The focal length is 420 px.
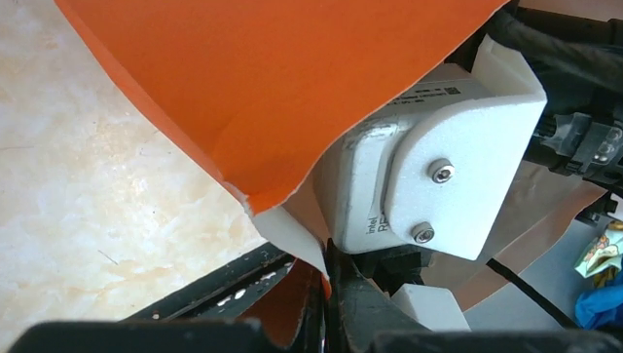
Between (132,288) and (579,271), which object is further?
(579,271)

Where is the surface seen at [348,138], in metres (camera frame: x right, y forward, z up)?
(0.008, 0.094, 0.008)

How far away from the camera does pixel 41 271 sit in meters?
0.315

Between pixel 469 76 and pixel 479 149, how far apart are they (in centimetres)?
2.7

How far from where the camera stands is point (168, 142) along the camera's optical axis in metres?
0.334

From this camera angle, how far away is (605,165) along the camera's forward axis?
148 mm

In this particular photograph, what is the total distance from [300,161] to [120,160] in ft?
0.902

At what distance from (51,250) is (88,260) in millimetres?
27

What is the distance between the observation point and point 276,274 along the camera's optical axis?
0.424 m

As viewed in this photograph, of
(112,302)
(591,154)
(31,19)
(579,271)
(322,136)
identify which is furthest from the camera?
(579,271)

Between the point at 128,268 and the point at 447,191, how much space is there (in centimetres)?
31.6

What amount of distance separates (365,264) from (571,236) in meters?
0.747

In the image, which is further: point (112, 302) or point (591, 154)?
point (112, 302)

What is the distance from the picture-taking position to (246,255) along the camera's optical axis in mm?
402

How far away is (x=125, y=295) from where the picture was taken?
353 millimetres

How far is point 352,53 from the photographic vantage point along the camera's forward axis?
0.085 m

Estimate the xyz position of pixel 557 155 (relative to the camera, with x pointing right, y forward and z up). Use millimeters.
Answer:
(91, 152, 8)

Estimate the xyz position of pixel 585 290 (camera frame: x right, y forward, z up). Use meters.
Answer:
(0.542, 0.800, -0.224)

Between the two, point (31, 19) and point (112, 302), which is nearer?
point (31, 19)

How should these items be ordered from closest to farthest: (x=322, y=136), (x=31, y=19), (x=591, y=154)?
(x=322, y=136) → (x=591, y=154) → (x=31, y=19)

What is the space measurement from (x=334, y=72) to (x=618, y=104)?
11.2cm

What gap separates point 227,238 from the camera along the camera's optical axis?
385mm

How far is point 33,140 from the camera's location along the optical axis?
289 millimetres
